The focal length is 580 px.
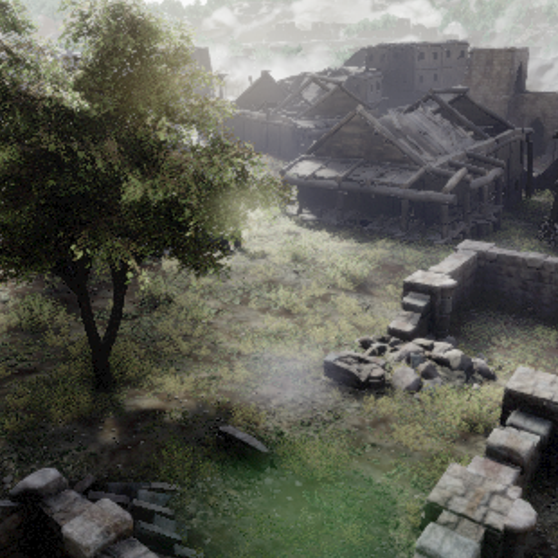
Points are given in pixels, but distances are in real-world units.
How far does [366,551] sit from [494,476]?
2757 mm

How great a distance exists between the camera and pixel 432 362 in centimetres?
1789

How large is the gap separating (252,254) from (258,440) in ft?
43.6

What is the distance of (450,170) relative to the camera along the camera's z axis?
34.6 meters

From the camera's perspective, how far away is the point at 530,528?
31.7 feet

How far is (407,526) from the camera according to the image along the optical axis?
37.7 ft

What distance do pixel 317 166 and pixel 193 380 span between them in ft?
76.7

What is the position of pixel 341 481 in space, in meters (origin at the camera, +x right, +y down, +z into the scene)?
(1.35, 4.45, 12.68)

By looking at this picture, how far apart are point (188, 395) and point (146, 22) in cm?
915

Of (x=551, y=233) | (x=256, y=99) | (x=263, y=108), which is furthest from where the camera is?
(x=256, y=99)

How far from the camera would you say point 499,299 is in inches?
932

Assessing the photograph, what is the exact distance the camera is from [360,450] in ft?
45.3

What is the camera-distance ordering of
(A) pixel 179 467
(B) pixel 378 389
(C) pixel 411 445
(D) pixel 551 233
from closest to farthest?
(A) pixel 179 467, (C) pixel 411 445, (B) pixel 378 389, (D) pixel 551 233

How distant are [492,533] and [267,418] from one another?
20.7ft

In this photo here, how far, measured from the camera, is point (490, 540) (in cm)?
962

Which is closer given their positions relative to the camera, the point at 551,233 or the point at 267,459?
the point at 267,459

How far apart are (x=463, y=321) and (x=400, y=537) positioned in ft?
40.0

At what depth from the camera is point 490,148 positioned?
1529 inches

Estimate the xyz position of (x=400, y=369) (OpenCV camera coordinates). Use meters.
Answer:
(3.58, 2.70, 17.12)

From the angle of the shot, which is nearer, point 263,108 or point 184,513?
point 184,513

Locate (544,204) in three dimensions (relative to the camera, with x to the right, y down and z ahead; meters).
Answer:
(20.94, -5.89, 46.08)

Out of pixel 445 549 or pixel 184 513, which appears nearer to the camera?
pixel 445 549

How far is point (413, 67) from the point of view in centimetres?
7407
